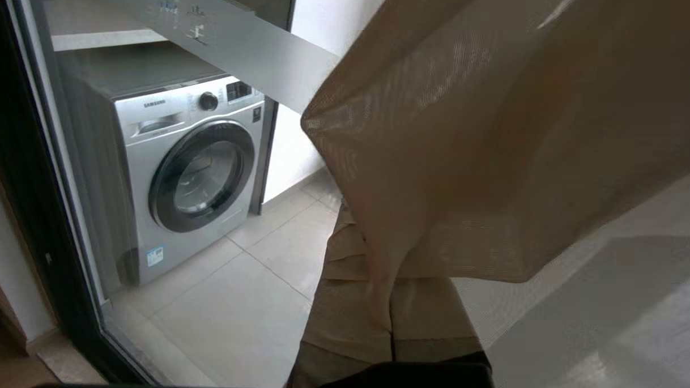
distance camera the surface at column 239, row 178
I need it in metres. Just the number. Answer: 1.528
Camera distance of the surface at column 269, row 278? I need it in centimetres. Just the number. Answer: 163.8
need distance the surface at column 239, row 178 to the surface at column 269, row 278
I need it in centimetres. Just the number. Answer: 46.8
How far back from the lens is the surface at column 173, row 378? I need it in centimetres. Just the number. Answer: 122.8
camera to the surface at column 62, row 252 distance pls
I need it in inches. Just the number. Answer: 38.1
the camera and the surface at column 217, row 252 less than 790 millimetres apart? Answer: no
